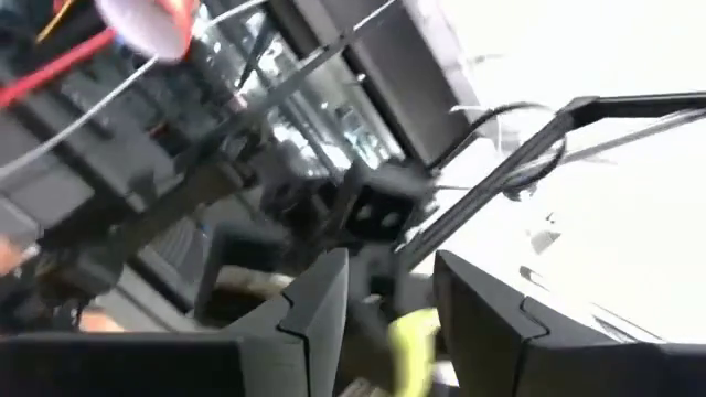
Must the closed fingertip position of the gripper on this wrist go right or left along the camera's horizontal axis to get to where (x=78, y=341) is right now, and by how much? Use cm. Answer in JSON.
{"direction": "left", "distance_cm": 3.7}

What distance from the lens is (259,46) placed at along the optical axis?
3.19 meters

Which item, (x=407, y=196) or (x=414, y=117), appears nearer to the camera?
(x=407, y=196)

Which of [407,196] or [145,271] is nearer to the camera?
[407,196]

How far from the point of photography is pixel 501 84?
9.486 feet

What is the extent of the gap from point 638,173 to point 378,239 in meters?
2.89

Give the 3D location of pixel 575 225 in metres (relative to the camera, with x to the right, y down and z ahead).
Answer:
(1.765, 0.187, 2.860)

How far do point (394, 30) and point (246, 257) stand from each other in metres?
3.51

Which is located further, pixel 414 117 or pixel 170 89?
pixel 414 117

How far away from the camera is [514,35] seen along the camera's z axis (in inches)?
99.52

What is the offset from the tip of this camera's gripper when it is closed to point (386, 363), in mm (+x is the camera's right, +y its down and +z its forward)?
(3, 50, 43)

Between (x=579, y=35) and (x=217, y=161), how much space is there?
8.080ft

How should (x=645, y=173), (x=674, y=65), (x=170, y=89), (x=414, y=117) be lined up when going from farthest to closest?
1. (x=414, y=117)
2. (x=170, y=89)
3. (x=645, y=173)
4. (x=674, y=65)

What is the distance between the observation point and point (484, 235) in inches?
131.23

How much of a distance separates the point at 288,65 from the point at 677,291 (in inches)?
135.93

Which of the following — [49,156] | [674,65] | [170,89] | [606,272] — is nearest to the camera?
[49,156]

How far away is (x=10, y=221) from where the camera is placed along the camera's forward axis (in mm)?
1836

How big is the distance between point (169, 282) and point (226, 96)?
105.84 inches

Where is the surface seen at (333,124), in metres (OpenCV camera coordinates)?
(-0.233, -0.803, 3.669)

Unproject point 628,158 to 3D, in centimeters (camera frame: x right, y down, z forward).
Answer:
(188.0, -30.5, 244.4)

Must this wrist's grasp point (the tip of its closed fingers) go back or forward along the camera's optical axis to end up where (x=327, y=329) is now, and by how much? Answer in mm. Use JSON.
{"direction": "back", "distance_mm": 36}

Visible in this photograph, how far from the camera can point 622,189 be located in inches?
99.36

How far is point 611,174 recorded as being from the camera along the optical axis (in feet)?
8.43

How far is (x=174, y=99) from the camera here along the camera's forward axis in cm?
309.7

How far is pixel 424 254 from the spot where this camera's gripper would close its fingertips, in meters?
0.59

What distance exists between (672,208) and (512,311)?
2.99 metres

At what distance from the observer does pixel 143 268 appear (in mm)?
897
